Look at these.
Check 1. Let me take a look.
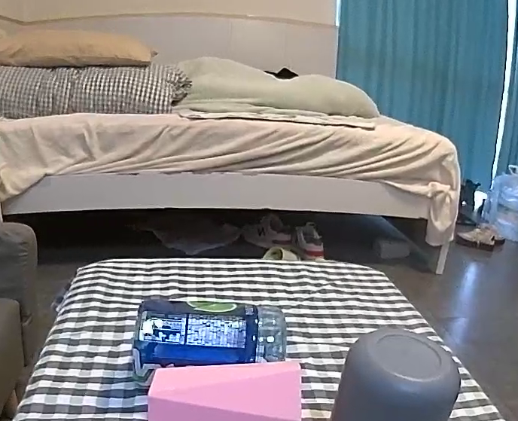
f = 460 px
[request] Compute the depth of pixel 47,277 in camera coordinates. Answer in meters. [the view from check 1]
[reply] 1.59
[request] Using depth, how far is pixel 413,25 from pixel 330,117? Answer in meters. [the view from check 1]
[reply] 1.68
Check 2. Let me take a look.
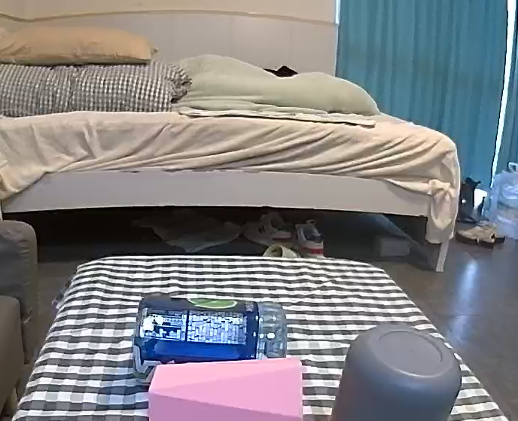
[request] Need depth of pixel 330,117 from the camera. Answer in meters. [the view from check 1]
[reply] 2.23
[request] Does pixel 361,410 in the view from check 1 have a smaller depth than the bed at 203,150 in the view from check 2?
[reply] Yes.
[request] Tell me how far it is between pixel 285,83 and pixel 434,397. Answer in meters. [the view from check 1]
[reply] 2.20
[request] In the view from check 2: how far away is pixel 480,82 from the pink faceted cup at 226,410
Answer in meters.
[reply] 3.93
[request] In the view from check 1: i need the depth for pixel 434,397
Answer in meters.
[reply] 0.21
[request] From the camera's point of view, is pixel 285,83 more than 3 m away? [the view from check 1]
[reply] No.
